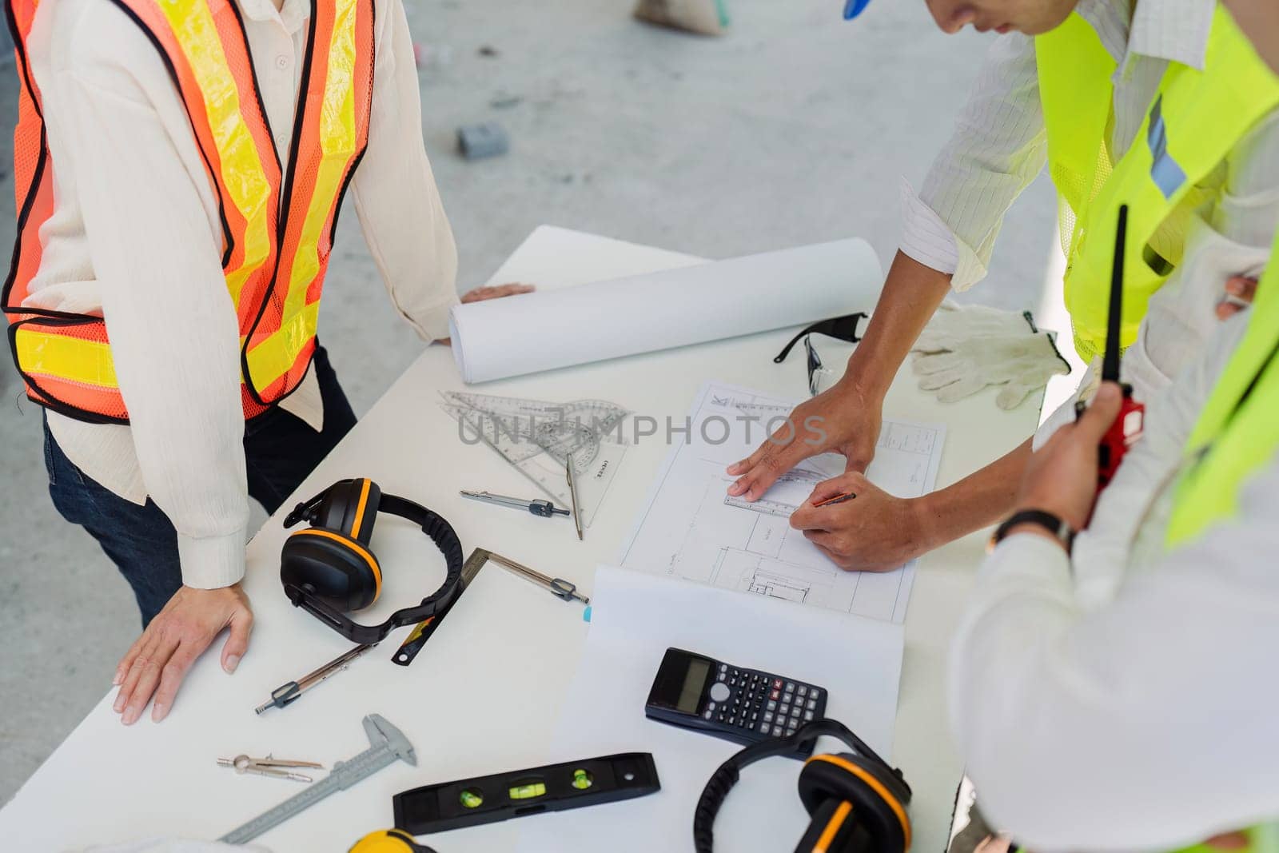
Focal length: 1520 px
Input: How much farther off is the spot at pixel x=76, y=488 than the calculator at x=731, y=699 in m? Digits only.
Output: 0.2
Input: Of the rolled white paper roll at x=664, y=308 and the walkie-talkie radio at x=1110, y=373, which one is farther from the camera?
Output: rolled white paper roll
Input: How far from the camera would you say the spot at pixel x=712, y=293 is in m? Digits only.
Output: 1.8
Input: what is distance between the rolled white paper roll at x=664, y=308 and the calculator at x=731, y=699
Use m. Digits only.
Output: 0.6
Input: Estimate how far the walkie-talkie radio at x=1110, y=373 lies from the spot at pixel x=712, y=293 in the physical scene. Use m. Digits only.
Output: 0.7
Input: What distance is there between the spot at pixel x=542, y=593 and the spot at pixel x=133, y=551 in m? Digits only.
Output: 0.5
